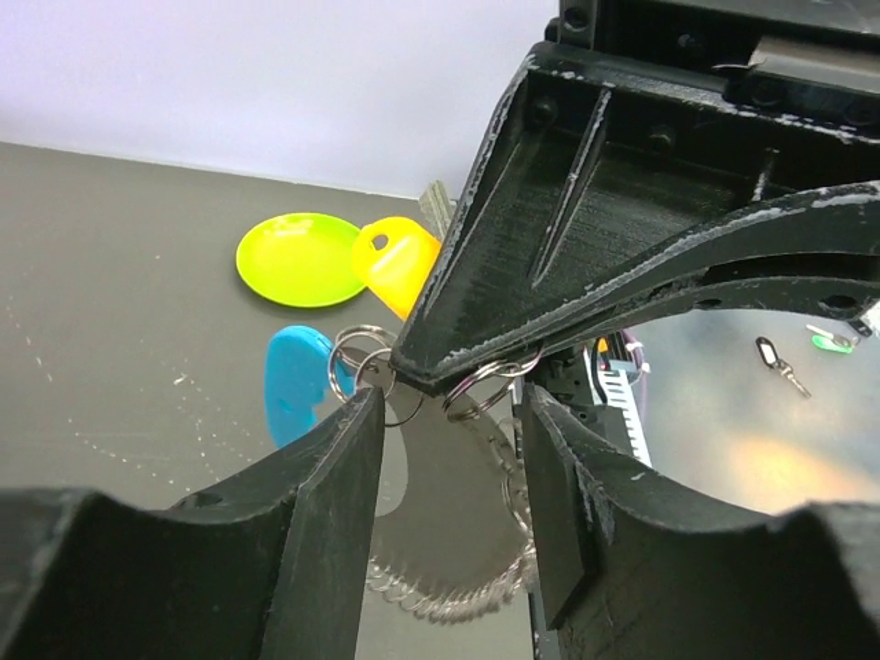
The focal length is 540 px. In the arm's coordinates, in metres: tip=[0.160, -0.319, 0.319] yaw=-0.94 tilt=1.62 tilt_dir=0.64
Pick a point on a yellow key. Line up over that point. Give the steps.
Yellow key: pixel (395, 253)
Spot straight below the gripper: (450, 399)
Gap right in the picture ≈ -0.019 m
Gap up in the picture ≈ 0.023 m
Picture right, in the arm's axes = (cos(yaw), sin(yaw)) = (cos(-0.94), sin(-0.94)) = (0.590, -0.808)
Picture up, in the arm's axes = (-sin(yaw), cos(yaw)) = (0.808, 0.590)
Move = gap right × picture right + gap up × picture up = -0.019 × (0.590, -0.808) + 0.023 × (0.808, 0.590) = (0.007, 0.029) m
Target = tip + move = (0.160, -0.319) + (0.007, 0.029) = (0.167, -0.290) m
Distance to move = √(0.007² + 0.029²) = 0.030 m
Lined up before moving (within 0.02 m)? 0.030 ≥ 0.02, so no
